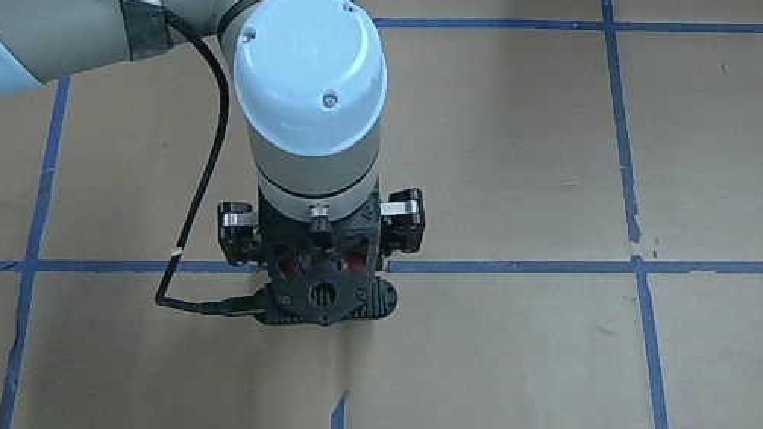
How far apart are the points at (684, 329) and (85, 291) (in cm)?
47.4
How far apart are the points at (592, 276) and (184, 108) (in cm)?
37.6
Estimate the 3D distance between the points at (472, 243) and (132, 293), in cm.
27.4
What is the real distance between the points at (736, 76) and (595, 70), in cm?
12.9
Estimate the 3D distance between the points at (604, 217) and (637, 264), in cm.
4.8
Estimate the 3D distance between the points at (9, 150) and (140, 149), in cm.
10.8
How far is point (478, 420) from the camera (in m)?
0.80
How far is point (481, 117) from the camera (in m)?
0.93
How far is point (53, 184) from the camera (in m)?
0.88
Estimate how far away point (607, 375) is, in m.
0.82
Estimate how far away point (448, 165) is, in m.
0.90
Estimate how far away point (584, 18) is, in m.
0.99
